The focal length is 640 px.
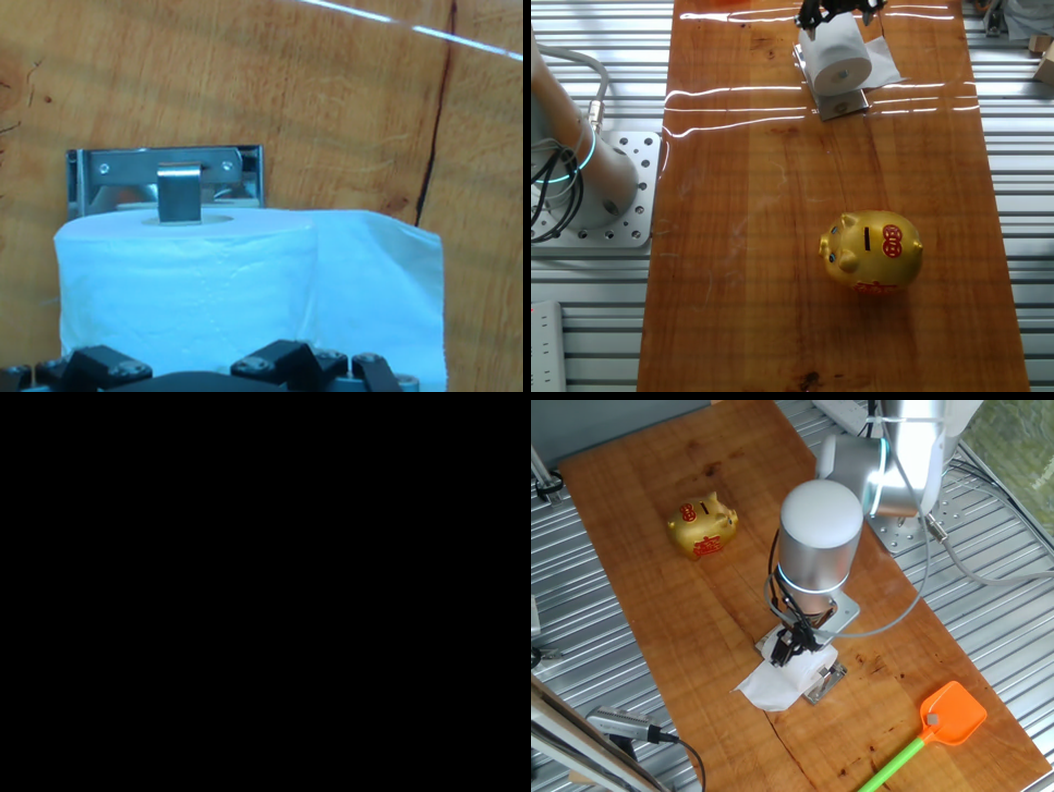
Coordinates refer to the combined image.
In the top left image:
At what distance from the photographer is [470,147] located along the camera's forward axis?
14.11 inches

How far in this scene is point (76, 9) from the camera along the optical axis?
33.0 cm

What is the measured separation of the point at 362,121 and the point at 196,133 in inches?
3.51

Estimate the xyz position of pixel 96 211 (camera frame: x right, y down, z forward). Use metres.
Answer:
(-0.086, 0.008, 0.330)

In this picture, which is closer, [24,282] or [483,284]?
[24,282]

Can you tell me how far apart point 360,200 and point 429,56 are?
0.282 ft

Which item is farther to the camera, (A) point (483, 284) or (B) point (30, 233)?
(A) point (483, 284)

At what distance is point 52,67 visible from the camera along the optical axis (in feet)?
1.084

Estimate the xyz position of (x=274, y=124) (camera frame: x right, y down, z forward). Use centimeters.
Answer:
(0.7, -3.8, 34.6)

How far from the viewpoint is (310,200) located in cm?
34.9

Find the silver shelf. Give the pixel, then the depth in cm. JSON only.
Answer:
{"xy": [164, 178], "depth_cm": 26.2}

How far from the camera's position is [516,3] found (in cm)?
35.8

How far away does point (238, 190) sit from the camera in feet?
1.101

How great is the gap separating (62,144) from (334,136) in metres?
0.146

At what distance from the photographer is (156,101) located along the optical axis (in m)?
0.338

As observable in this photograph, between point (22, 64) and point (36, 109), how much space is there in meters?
0.024

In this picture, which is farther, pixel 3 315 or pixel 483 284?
pixel 483 284

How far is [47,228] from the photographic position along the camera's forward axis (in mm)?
334
